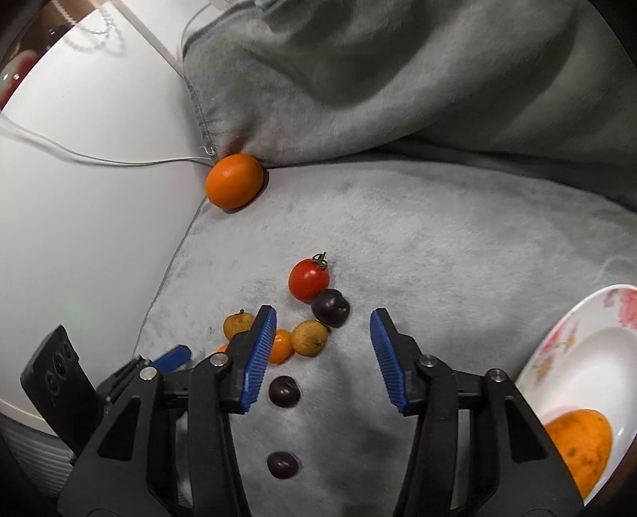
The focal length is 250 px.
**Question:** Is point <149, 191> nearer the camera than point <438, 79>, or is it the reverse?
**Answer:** point <438, 79>

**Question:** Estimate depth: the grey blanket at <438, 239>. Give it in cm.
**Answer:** 16.8 centimeters

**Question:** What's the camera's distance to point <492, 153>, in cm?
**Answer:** 16.8 centimeters

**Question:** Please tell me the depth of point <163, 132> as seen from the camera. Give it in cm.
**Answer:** 26.8 centimeters

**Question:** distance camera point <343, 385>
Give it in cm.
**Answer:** 15.1 centimeters

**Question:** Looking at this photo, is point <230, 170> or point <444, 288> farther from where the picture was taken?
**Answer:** point <230, 170>

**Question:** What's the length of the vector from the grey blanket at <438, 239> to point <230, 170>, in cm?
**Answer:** 22.9 centimeters

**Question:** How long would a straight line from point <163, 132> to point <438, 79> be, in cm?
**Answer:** 34.2 centimeters

